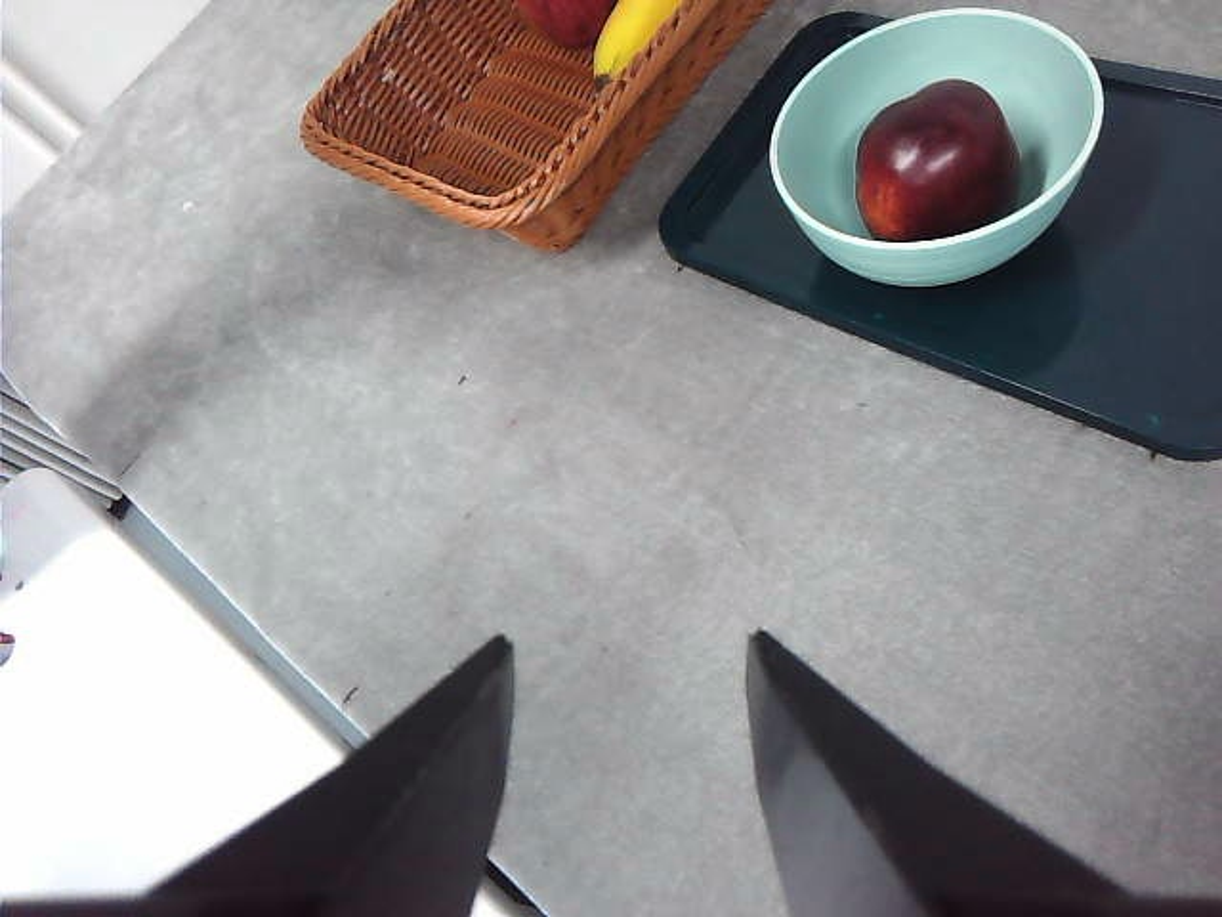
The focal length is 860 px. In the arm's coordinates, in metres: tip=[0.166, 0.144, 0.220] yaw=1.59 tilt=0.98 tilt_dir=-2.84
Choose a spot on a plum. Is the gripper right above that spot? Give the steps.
Plum: at (936, 157)
Spot straight below the gripper: (856, 847)
Offset right in the picture ≈ 0.069 m
Offset up in the picture ≈ 0.227 m
Picture right, in the arm's axes = (cos(yaw), sin(yaw)) = (cos(1.59), sin(1.59)) = (-0.019, 1.000)
Picture up, in the arm's axes = (-sin(yaw), cos(yaw)) = (-1.000, -0.019)
Move = offset right × picture right + offset up × picture up = 0.069 × (-0.019, 1.000) + 0.227 × (-1.000, -0.019) = (-0.228, 0.065) m
Target = tip + move = (0.166, 0.144) + (-0.228, 0.065) = (-0.062, 0.209) m
Length of the move = √((-0.228)² + 0.065²) = 0.237 m
Lined up (within 0.02 m)? 0.237 ≥ 0.02, so no
